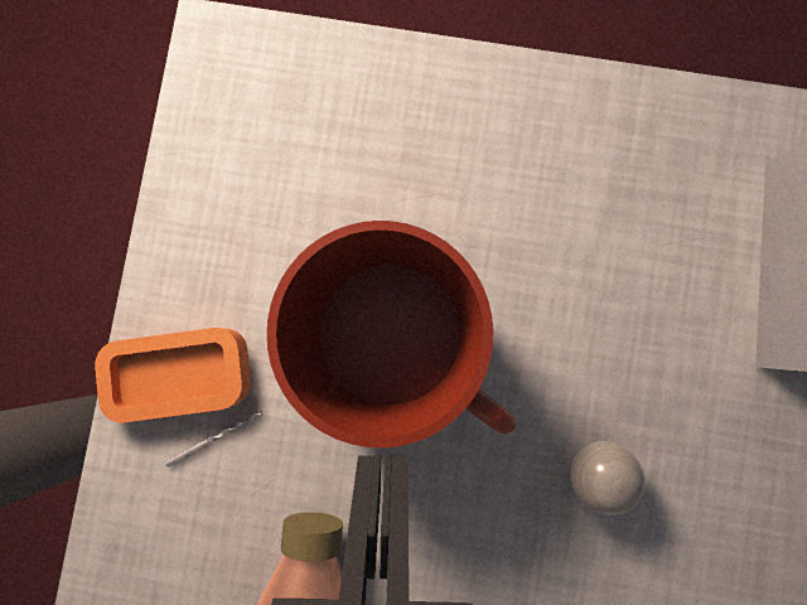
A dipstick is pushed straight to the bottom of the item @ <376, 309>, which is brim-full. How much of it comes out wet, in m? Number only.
0.08

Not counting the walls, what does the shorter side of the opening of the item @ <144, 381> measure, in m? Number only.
0.03

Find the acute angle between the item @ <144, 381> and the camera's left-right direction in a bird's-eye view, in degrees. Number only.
8

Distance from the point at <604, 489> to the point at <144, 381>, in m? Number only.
0.25

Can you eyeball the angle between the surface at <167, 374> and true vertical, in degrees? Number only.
90

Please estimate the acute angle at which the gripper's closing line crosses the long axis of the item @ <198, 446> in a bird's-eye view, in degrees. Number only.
30

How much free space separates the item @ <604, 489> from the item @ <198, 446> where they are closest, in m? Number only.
0.17

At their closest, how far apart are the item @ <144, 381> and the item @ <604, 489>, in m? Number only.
0.18

